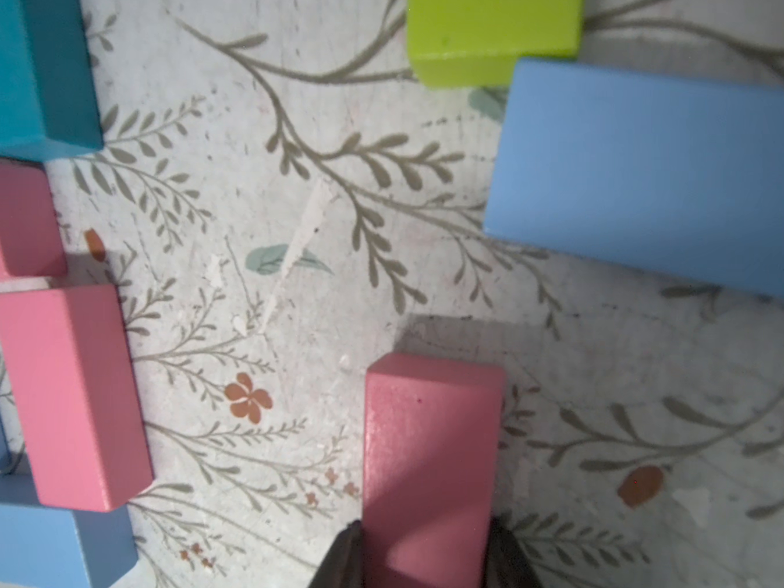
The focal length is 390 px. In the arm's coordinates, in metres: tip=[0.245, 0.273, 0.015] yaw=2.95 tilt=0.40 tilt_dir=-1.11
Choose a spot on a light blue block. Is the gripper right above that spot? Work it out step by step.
Light blue block: at (13, 36)
Where the gripper would land: (433, 550)
Gap right in the picture ≈ -0.100 m
Gap up in the picture ≈ 0.113 m
Picture right, in the arm's axes = (cos(yaw), sin(yaw)) = (cos(2.95), sin(2.95)) = (-0.982, 0.190)
Picture up, in the arm's axes = (-sin(yaw), cos(yaw)) = (-0.190, -0.982)
Move = gap right × picture right + gap up × picture up = -0.100 × (-0.982, 0.190) + 0.113 × (-0.190, -0.982) = (0.077, -0.130) m
Goal = tip + move = (0.245, 0.273) + (0.077, -0.130) = (0.322, 0.143) m
Length of the move = √(0.077² + (-0.130)²) = 0.151 m
Lined up (within 0.02 m)? 0.151 ≥ 0.02, so no
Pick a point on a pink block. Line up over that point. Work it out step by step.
Pink block: at (432, 400)
Where the gripper would land: (433, 550)
Gap right in the picture ≈ 0.002 m
Gap up in the picture ≈ 0.039 m
Picture right, in the arm's axes = (cos(yaw), sin(yaw)) = (cos(2.95), sin(2.95)) = (-0.982, 0.190)
Picture up, in the arm's axes = (-sin(yaw), cos(yaw)) = (-0.190, -0.982)
Move = gap right × picture right + gap up × picture up = 0.002 × (-0.982, 0.190) + 0.039 × (-0.190, -0.982) = (-0.009, -0.038) m
Goal = tip + move = (0.245, 0.273) + (-0.009, -0.038) = (0.236, 0.235) m
Length of the move = √((-0.009)² + (-0.038)²) = 0.039 m
Lined up before the move (within 0.02 m)? 0.039 ≥ 0.02, so no
